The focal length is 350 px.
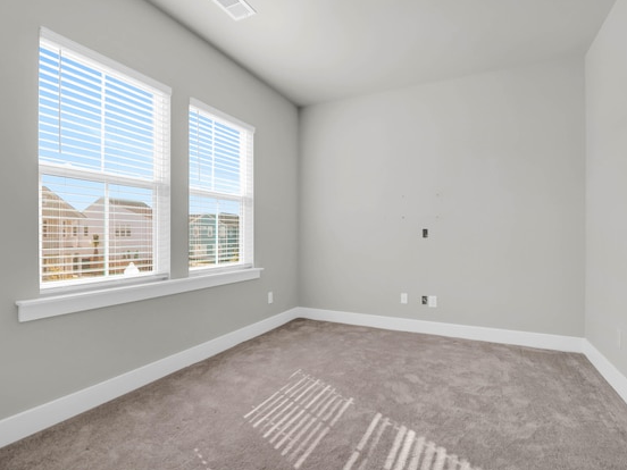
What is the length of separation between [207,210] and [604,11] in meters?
3.47

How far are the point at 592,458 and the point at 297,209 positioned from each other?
11.7ft

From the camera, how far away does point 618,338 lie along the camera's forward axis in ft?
8.12

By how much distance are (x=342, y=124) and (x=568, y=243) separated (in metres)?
2.69

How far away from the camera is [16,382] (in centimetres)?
181

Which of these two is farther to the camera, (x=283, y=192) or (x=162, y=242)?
(x=283, y=192)

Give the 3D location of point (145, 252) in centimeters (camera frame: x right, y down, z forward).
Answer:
(-125, 13, 258)

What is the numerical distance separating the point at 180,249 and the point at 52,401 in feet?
4.10

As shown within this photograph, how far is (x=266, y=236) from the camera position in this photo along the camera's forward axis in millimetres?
3947

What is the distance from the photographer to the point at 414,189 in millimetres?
3954

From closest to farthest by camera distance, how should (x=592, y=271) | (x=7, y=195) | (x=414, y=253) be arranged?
(x=7, y=195) → (x=592, y=271) → (x=414, y=253)

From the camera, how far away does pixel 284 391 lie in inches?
96.5

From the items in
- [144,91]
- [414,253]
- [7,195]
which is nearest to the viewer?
[7,195]

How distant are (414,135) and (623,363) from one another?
2.70 metres

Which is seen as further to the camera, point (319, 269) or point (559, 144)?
point (319, 269)

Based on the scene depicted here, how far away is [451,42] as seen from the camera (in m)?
3.05

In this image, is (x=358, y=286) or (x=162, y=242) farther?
(x=358, y=286)

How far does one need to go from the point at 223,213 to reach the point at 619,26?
3.36m

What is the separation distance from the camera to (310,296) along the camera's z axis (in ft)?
14.9

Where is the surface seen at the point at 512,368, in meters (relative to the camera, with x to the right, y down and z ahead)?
(1.63, 1.09, 2.88)

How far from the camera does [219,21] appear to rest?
2.72 metres

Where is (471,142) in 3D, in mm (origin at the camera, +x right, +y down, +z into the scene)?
(1646, -961, 3675)

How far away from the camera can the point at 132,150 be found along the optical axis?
2.46 meters
